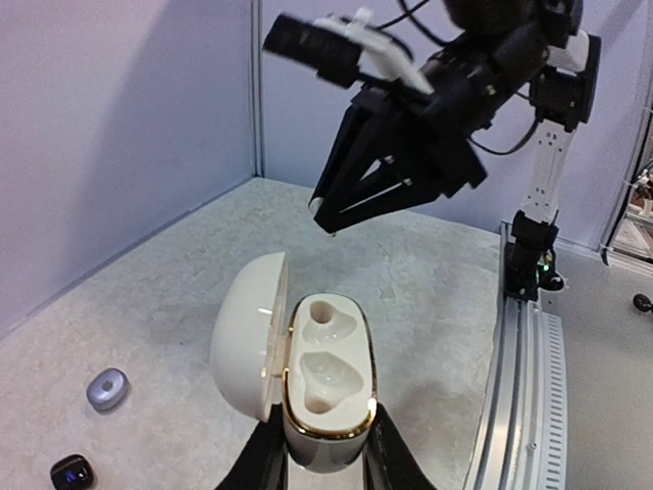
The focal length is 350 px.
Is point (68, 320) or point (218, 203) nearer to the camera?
point (68, 320)

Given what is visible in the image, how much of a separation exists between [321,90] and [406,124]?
78.4 cm

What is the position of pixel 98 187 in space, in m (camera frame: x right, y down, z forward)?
(-0.448, -0.105, 0.587)

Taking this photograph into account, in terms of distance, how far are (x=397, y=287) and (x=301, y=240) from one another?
0.228m

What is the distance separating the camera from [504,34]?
170 millimetres

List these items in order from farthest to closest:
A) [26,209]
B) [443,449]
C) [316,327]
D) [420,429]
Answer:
1. [26,209]
2. [420,429]
3. [443,449]
4. [316,327]

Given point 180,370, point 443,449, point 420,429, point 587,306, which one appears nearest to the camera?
point 443,449

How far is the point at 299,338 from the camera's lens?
8.8 centimetres

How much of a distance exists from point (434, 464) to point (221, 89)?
3.008 ft

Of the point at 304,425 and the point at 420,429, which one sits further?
the point at 420,429

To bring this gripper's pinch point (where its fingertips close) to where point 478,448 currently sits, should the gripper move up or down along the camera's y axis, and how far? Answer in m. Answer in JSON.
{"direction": "down", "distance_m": 0.192}

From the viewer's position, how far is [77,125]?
0.504 meters

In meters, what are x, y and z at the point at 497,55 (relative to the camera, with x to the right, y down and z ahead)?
(0.105, -0.111, 0.171)

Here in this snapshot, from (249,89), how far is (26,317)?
81.8 cm

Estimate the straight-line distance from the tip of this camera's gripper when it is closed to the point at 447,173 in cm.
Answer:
15.1

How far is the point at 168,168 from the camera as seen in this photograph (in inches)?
29.63

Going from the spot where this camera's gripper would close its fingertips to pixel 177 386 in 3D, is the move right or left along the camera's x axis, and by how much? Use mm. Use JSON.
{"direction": "left", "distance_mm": 192}

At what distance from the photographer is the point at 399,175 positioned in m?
0.197

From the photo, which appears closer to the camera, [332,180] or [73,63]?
[332,180]

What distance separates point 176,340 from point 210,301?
9.7cm

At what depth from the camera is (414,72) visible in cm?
17.2

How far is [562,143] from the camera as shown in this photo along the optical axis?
0.414 metres

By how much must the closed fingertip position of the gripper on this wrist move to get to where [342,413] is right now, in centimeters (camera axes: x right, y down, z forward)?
(0.4, -1.4, -2.2)

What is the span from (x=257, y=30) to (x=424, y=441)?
3.358ft

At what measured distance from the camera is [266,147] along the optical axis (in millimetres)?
1045

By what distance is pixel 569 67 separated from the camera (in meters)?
0.316

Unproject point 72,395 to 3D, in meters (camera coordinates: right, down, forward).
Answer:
(-0.343, 0.212, 0.357)
